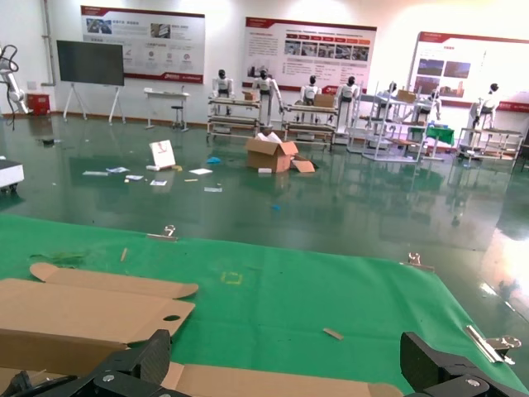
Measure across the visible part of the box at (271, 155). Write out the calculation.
Real size ≈ 56.9 cm
Edges: (248, 154), (290, 157)
Size in the image = √((290 - 248)² + (157 - 154)²) = 42 px
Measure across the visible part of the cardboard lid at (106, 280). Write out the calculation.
Real size ≈ 30.0 cm
Edges: (30, 270), (192, 293)
Size in the image = √((192 - 30)² + (293 - 270)²) = 164 px
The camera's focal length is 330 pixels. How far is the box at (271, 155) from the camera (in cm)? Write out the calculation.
Depth = focal length × real size / size in the image = 330 × 56.9 / 42 = 447.1 cm
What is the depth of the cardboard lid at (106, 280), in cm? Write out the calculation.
Depth = focal length × real size / size in the image = 330 × 30.0 / 164 = 60.4 cm
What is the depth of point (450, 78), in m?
5.220
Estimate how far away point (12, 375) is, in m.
0.389
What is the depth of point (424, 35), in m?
5.083
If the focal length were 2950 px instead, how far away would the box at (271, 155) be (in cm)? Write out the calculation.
Depth = focal length × real size / size in the image = 2950 × 56.9 / 42 = 3996.5 cm
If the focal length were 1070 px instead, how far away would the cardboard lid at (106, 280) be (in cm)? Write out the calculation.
Depth = focal length × real size / size in the image = 1070 × 30.0 / 164 = 195.7 cm
